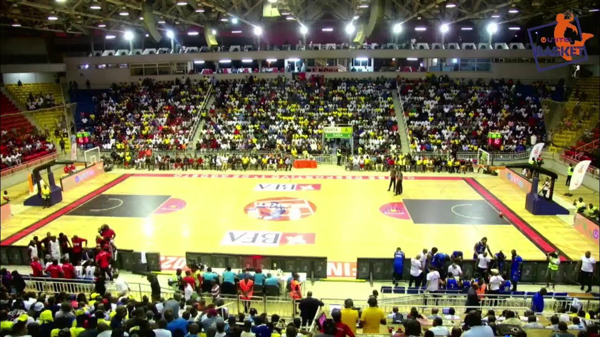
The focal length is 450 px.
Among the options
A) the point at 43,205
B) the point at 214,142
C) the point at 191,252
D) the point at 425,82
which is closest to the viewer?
the point at 191,252

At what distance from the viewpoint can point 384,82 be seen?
4038 cm

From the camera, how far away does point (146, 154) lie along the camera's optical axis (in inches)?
1282

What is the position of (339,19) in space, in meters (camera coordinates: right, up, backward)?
(3.78, 14.39, -43.12)

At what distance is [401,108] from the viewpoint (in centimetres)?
3772

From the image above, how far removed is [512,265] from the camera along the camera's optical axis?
1425cm

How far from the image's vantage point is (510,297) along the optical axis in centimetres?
1245

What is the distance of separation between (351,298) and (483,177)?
60.8 feet

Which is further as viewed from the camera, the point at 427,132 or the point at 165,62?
the point at 165,62

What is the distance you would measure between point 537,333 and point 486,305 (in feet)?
13.4

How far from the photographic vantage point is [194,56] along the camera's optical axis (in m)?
42.3

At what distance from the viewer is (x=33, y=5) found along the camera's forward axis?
21.8 metres

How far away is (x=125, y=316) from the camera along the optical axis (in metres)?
9.23

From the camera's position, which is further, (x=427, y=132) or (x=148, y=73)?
(x=148, y=73)

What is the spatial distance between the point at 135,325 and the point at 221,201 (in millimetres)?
15972

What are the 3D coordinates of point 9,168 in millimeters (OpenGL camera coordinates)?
(-18557, 15, -28453)

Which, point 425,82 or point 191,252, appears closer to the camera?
point 191,252

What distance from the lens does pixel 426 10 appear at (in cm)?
2700

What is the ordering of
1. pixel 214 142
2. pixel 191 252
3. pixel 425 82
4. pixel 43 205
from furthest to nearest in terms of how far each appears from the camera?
pixel 425 82
pixel 214 142
pixel 43 205
pixel 191 252

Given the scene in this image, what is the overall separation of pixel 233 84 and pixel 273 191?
18591 millimetres

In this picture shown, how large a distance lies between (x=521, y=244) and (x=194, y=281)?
43.1 feet

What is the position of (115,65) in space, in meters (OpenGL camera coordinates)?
(-18.23, 10.19, -43.97)

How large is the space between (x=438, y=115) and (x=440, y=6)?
975 cm
